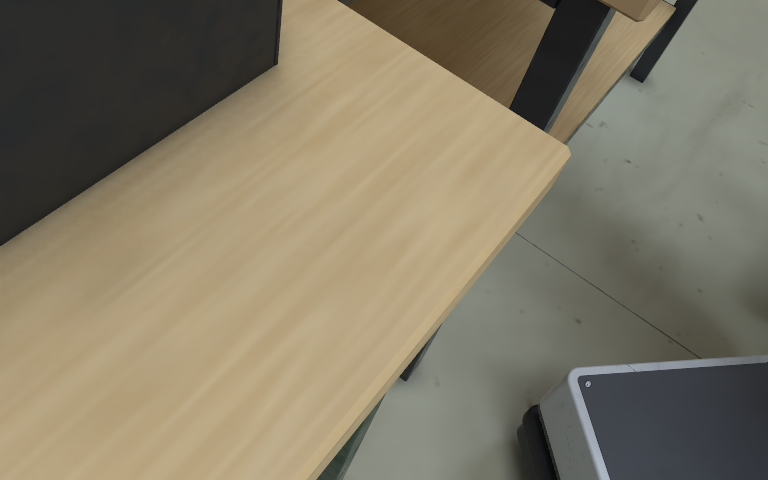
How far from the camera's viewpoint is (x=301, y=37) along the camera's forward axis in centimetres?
40.4

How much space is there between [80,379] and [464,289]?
0.18m

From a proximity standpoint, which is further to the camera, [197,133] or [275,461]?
[197,133]

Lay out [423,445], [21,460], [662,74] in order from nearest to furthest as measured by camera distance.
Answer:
[21,460]
[423,445]
[662,74]

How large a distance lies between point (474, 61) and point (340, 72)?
96.0cm

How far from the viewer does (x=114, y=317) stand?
0.28m

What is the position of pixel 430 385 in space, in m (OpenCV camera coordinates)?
(0.079, 0.247, 1.119)

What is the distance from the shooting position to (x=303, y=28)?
0.41m

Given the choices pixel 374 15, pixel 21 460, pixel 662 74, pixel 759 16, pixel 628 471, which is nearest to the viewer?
pixel 21 460

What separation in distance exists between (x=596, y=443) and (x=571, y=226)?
2.068ft

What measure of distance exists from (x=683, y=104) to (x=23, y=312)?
1753mm

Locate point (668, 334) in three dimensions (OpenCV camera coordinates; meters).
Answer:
(0.551, 0.183, 1.276)

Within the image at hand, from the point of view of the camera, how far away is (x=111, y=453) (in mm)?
247

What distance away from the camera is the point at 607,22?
21.72 inches

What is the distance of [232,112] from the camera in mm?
357

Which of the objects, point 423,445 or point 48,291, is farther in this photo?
point 423,445

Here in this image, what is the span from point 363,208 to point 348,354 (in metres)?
0.08

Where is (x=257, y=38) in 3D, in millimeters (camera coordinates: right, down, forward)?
(-68, -108, 352)

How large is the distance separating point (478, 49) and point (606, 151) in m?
0.44

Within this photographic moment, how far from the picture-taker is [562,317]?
49.28 inches

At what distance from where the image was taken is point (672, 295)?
4.378 feet

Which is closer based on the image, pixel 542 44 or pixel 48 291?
pixel 48 291

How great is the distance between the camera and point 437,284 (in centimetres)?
31.8
